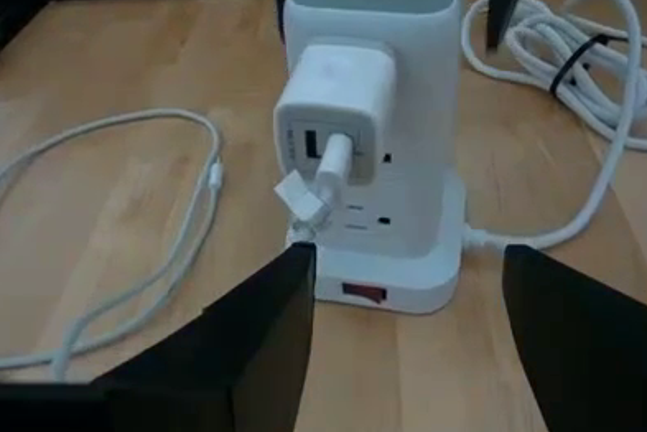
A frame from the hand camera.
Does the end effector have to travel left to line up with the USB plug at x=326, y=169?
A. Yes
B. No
A
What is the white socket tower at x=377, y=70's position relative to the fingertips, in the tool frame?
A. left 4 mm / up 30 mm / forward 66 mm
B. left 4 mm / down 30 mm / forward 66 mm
A
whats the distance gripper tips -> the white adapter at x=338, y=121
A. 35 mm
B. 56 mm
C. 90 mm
B
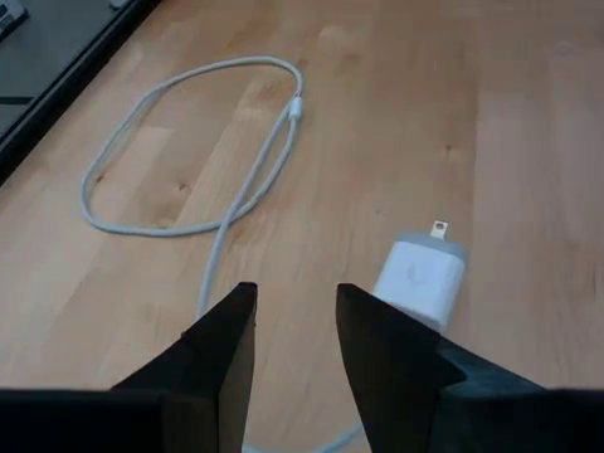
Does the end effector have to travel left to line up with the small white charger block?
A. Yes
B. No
B
